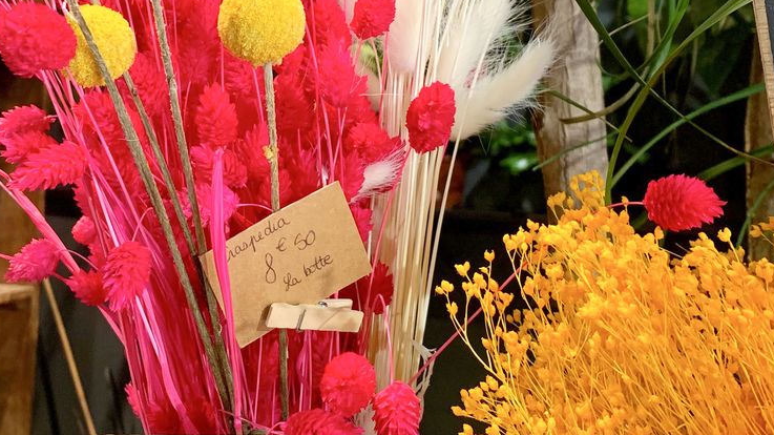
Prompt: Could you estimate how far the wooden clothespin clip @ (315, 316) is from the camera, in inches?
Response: Its depth is about 23.0in.

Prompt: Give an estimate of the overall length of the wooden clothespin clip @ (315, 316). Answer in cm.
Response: About 4.0cm, I think.

